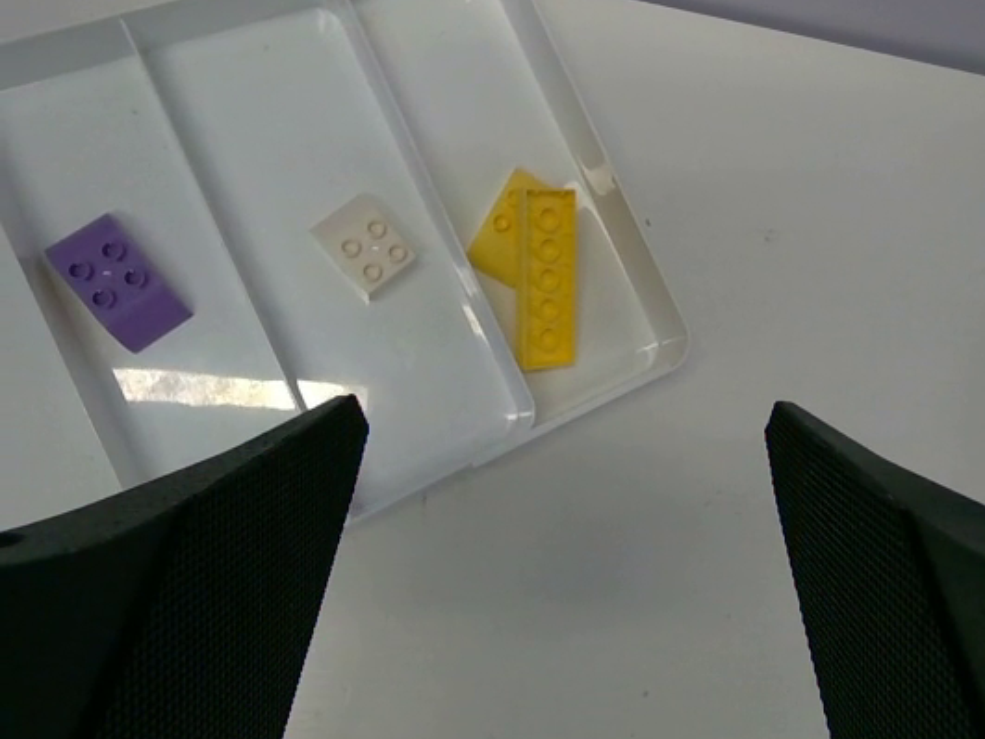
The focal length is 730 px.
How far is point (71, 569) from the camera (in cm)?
6.8
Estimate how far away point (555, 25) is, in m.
0.44
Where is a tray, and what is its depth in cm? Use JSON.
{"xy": [613, 220], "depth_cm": 41.7}
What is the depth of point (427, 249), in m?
0.39
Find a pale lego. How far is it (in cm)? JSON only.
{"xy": [366, 246], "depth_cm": 36.9}
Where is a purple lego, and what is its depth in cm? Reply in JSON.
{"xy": [117, 281], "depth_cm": 33.6}
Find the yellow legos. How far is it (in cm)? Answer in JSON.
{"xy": [535, 270], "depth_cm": 38.6}
